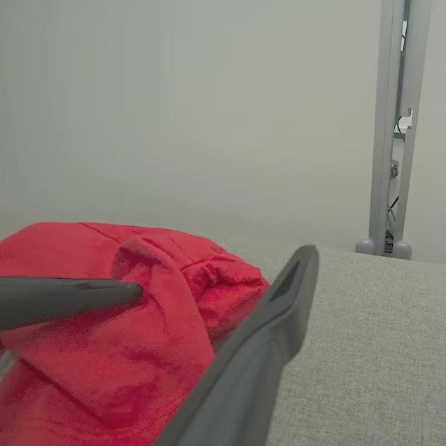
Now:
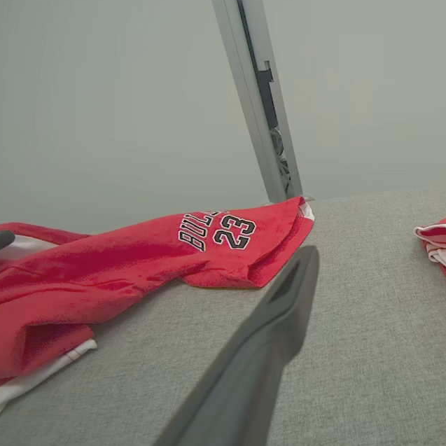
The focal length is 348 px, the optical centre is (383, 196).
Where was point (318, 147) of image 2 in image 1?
[430, 197]
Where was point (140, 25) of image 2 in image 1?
[305, 49]
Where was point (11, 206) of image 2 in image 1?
[146, 176]
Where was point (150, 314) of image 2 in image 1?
hidden
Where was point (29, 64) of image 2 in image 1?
[201, 61]
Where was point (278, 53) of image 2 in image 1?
[422, 104]
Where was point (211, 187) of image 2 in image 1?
[318, 208]
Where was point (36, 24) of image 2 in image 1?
[218, 29]
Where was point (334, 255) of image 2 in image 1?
out of view
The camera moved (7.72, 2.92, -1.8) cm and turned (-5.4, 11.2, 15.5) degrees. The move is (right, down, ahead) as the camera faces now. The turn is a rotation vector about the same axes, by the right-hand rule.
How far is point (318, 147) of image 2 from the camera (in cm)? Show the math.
Same point in image 1: (430, 197)
Lens distortion: small
Corrected for the turn = (430, 197) rotated by (5.4, -11.2, -15.5) degrees = (357, 161)
Parallax in x = 357 - 318 = 39 px
Pixels from centre = 357 - 383 = -26 px
Depth = (focal length * move right - pixels from centre * move ahead) / parallax = (348 * 7.72 - (-26) * (-1.8)) / 39 = (2686.56 - 46.8) / 39 = 2639.76 / 39 = 67.7 cm
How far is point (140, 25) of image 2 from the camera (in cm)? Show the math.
Same point in image 1: (305, 49)
Lens distortion: too large to triangulate
Estimated depth: about 53.9 cm
